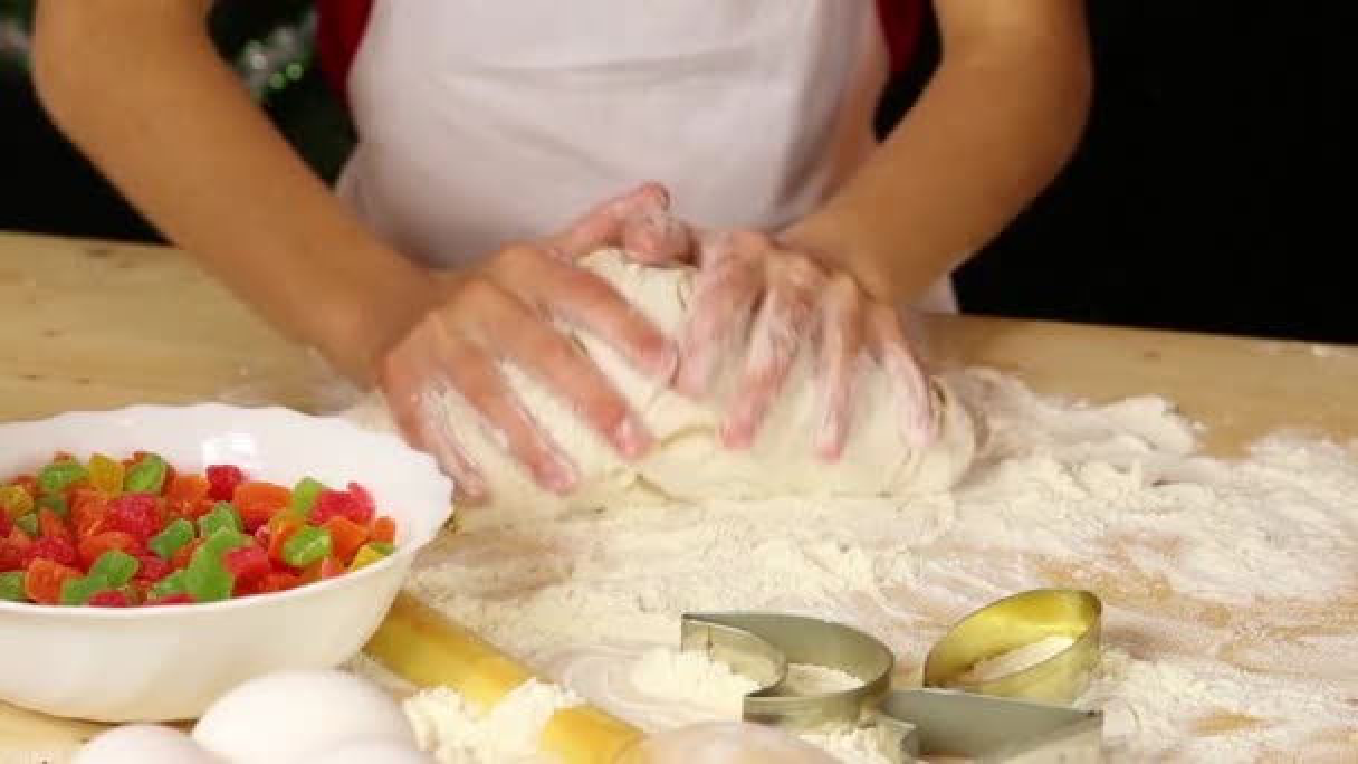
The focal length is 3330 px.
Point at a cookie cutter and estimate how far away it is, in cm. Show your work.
Position in the image: (794, 646)
Edges: (680, 631), (887, 689)
Span in pixels = sqrt((887 - 680)**2 + (689 - 631)**2) = 215 px
True span ~ 7.5 cm
Distance from the camera = focal length * true span / span in pixels = 3330 * 7.5 / 215 = 116.2 cm
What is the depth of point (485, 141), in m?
1.54
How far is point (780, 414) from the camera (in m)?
1.33
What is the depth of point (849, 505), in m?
1.33
